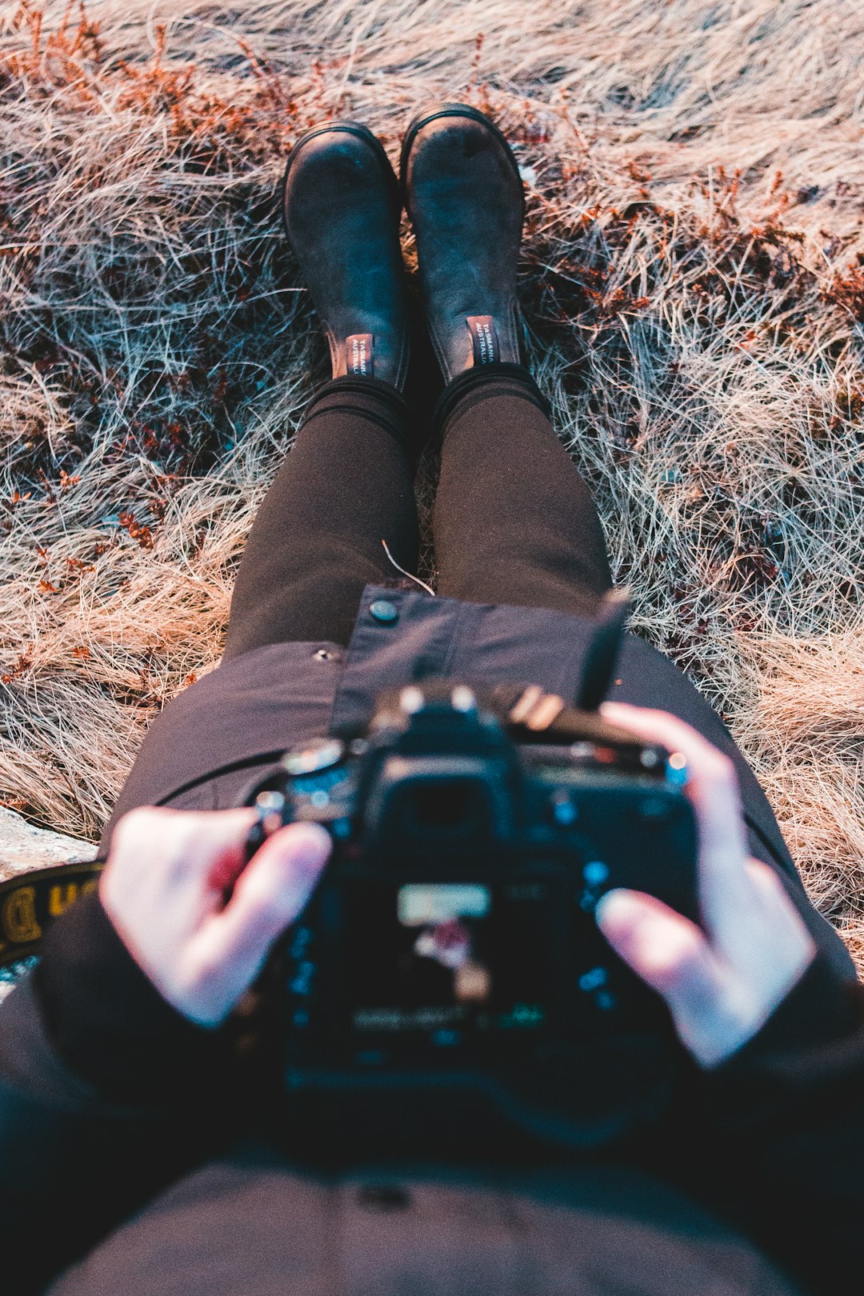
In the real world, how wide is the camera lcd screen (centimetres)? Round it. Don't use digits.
seven centimetres
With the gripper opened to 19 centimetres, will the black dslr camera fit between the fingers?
yes
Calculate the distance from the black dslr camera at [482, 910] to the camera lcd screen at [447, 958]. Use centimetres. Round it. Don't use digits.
two centimetres
